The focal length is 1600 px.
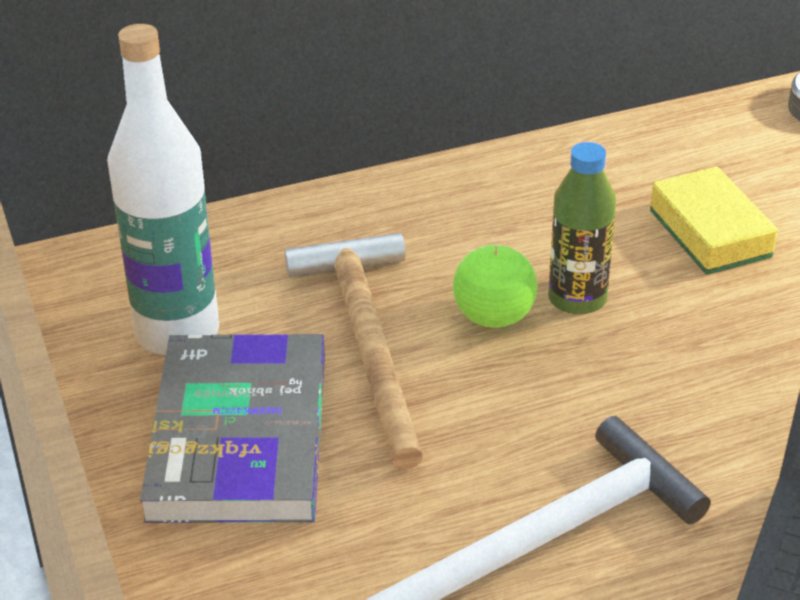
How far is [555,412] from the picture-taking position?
53.10 inches

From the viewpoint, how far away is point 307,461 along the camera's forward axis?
1271 mm

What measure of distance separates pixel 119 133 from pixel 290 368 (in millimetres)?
243

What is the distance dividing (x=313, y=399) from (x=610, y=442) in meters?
0.246

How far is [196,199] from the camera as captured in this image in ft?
4.358

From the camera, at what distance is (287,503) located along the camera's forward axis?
124.5 centimetres

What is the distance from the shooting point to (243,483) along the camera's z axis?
4.112 ft

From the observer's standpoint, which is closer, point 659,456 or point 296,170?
point 659,456

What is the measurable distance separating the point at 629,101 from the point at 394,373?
0.733m

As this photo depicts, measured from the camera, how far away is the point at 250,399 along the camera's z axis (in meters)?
1.328

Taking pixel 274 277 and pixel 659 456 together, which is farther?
pixel 274 277

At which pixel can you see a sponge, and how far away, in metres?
(712, 220), 1.497 metres

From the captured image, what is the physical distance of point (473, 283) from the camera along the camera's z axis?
1394 mm

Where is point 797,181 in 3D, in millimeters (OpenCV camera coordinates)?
(398, -119, 1603)

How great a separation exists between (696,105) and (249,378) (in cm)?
63.7

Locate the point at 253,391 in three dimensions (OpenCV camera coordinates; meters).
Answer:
(-0.122, 0.076, 1.335)

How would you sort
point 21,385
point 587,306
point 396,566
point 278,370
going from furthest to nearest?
point 587,306 → point 278,370 → point 396,566 → point 21,385

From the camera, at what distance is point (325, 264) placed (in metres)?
1.483
